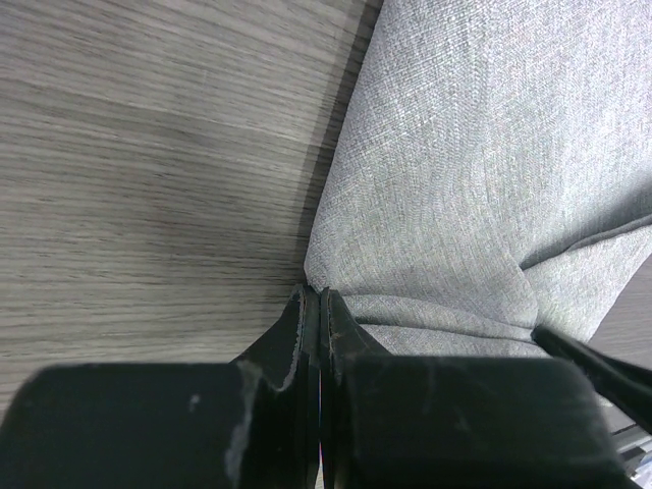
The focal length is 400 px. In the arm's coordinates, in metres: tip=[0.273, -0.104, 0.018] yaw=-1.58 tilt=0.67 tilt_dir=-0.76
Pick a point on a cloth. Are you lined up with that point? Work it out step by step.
Cloth: pixel (479, 182)
Spot straight below the gripper: (310, 288)
Gap right in the image ≈ 0.083 m
Gap up in the image ≈ 0.033 m
Image right, in the arm's axes = (cos(yaw), sin(yaw)) = (cos(-1.58), sin(-1.58)) = (-0.009, -1.000)
Image up, in the arm's axes = (-sin(yaw), cos(yaw)) = (1.000, -0.009)
Move = gap right × image right + gap up × image up = 0.083 × (-0.009, -1.000) + 0.033 × (1.000, -0.009) = (0.032, -0.083) m
New position = tip + move = (0.273, -0.104) + (0.032, -0.083) = (0.305, -0.187) m
Length of the move = √(0.032² + (-0.083)²) = 0.089 m
Lined up (within 0.02 m)? 0.089 ≥ 0.02, so no
